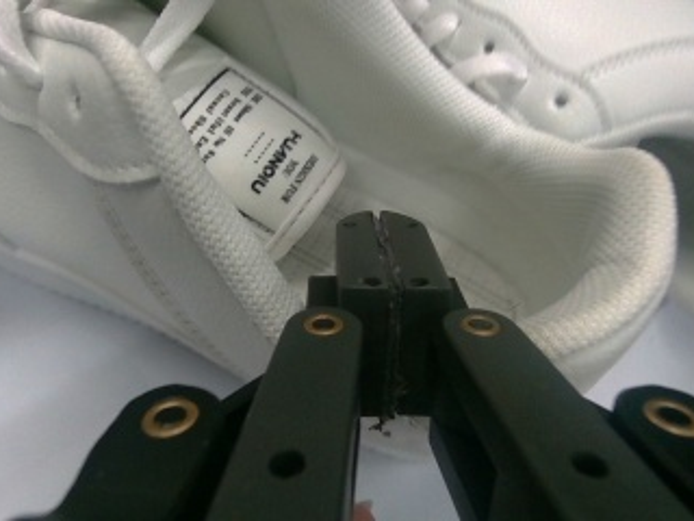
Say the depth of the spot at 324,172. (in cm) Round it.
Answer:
~16 cm
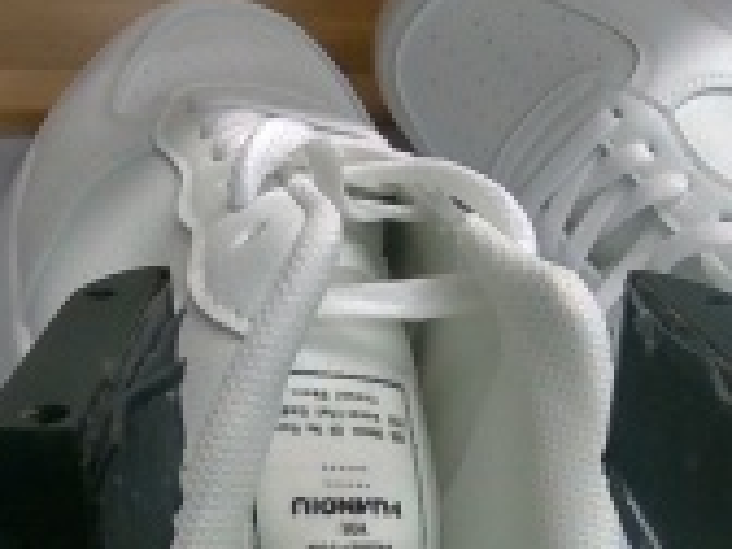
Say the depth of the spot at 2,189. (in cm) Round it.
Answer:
~27 cm
